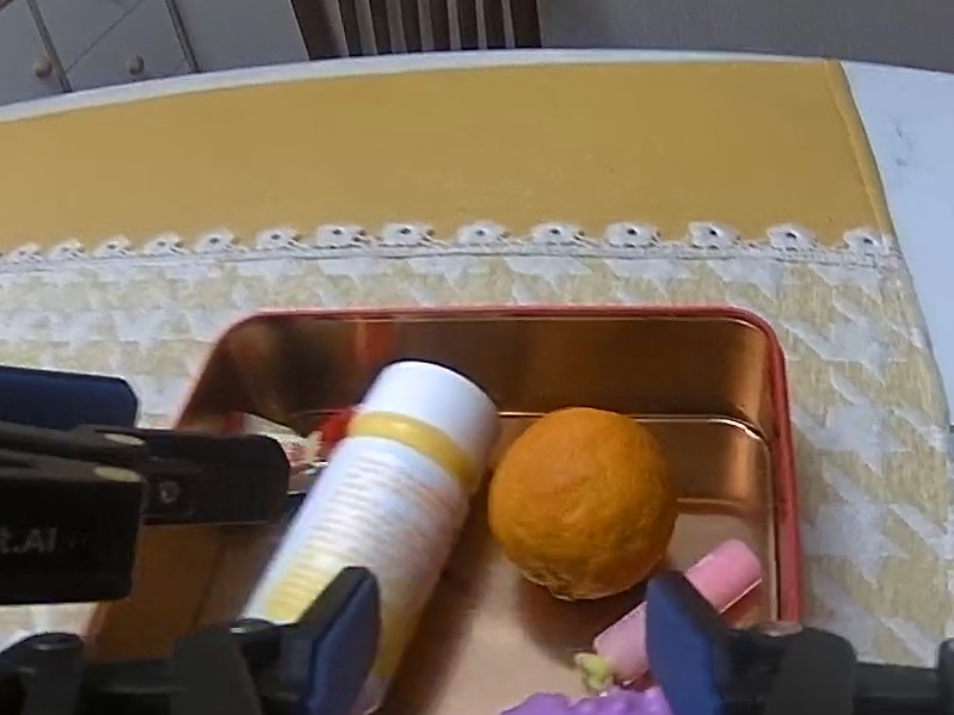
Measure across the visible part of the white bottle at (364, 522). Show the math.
Actual size ≈ 4.5 cm
Edge pixels: (309, 492), (446, 566)
Size in the image = √((446 - 309)² + (566 - 492)²) = 156 px
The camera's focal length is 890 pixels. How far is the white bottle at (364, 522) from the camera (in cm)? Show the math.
Depth = focal length × actual size / size in the image = 890 × 4.5 / 156 = 25.7 cm
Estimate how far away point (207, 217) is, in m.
0.46
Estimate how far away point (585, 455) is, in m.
0.24
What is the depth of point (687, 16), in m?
1.15
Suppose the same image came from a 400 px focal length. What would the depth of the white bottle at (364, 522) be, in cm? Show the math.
Depth = focal length × actual size / size in the image = 400 × 4.5 / 156 = 11.5 cm
